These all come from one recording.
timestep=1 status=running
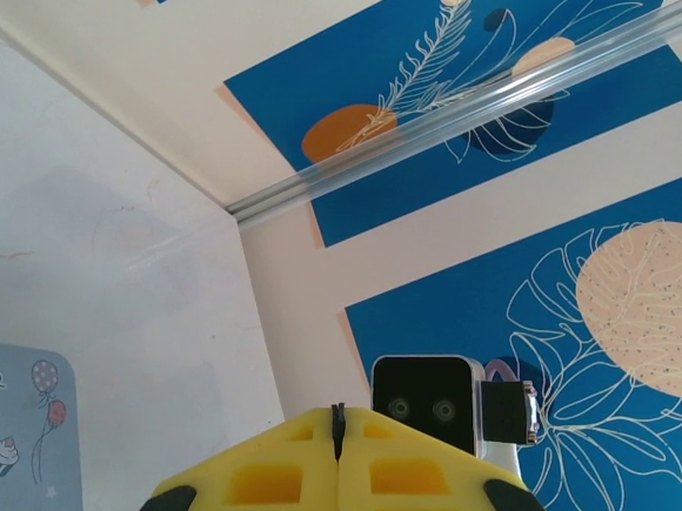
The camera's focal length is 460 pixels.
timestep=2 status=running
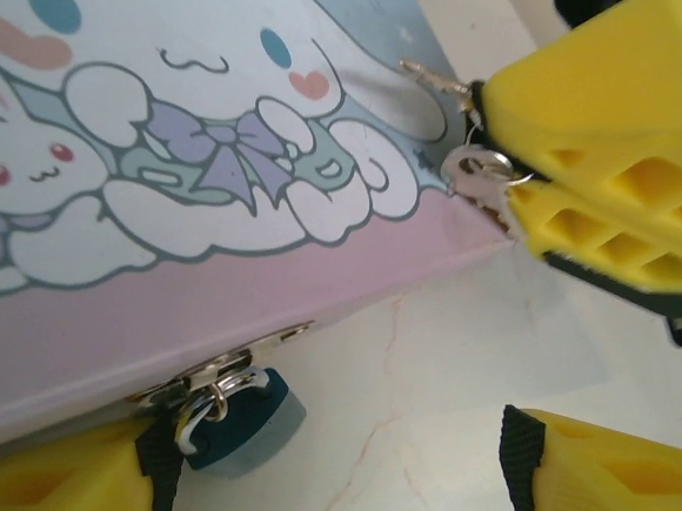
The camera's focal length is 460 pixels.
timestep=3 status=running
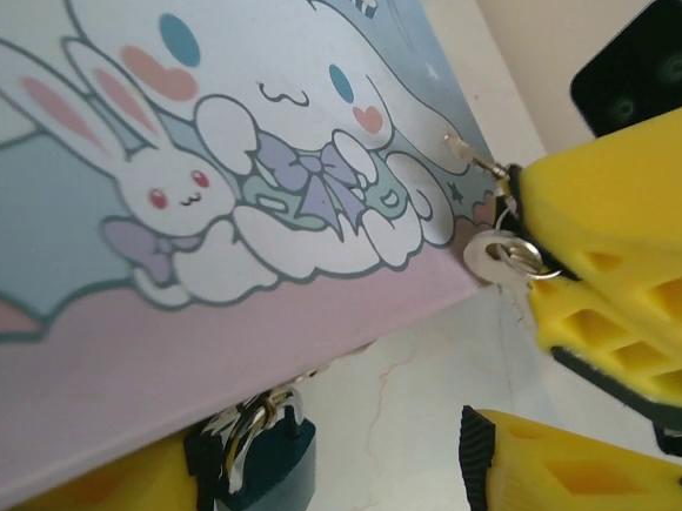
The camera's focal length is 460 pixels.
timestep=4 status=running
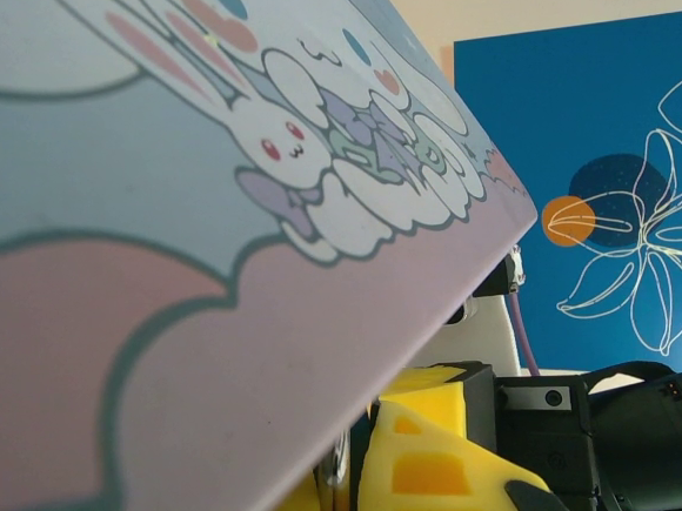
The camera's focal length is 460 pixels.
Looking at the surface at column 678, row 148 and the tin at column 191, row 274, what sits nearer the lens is the tin at column 191, row 274.
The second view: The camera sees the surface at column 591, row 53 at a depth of 3.3 inches.
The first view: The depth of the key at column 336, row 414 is 3.4 inches.
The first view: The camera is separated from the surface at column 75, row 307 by 14.6 inches.
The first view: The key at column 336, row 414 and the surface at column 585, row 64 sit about 32.8 inches from each other.
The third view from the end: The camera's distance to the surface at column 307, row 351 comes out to 6.0 inches.
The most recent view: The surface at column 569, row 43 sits 21.7 inches from the camera.
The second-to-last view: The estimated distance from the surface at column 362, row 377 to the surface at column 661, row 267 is 4.6 inches.
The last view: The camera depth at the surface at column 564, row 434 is 6.6 inches.
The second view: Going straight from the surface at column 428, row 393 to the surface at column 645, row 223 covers 4.4 inches.
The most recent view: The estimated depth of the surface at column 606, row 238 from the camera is 22.0 inches.
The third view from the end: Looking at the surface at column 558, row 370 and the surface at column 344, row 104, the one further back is the surface at column 558, row 370.
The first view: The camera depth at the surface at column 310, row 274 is 30.8 inches.
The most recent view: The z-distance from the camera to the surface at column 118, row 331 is 1.6 inches.
